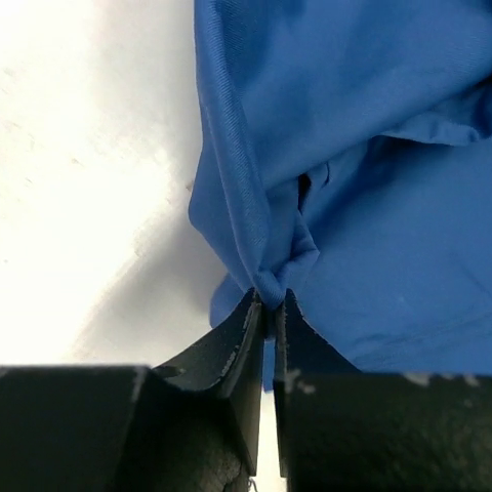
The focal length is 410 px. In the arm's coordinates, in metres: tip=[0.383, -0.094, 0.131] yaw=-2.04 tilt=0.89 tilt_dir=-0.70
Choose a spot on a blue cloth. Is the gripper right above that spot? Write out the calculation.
Blue cloth: at (409, 161)
Spot straight below the gripper: (235, 272)
Offset right in the image ≈ 0.107 m
Offset up in the image ≈ 0.072 m
Image right, in the arm's axes = (cos(yaw), sin(yaw)) = (cos(-2.04), sin(-2.04)) = (-0.452, -0.892)
Image up, in the arm's axes = (-sin(yaw), cos(yaw)) = (0.892, -0.452)
Move = offset right × image right + offset up × image up = 0.107 × (-0.452, -0.892) + 0.072 × (0.892, -0.452) = (0.016, -0.128) m
Goal = tip + move = (0.383, -0.094) + (0.016, -0.128) = (0.399, -0.222) m
Distance to move = √(0.016² + (-0.128)²) = 0.129 m
Lined up (within 0.02 m)? 0.129 ≥ 0.02, so no
